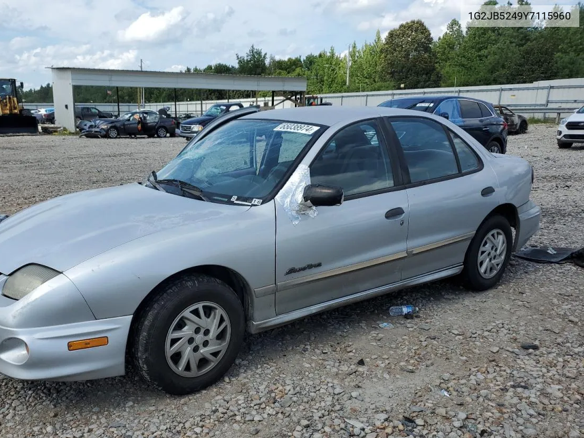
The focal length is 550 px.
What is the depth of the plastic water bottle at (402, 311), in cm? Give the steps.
Opposite edges: (388, 310), (418, 309)
Actual span ≈ 23.7 cm
Apparent span = √((418 − 388)² + (310 − 309)²) = 30 px
Depth = focal length × actual span ÷ apparent span = 550 × 23.7 ÷ 30 = 434.5 cm
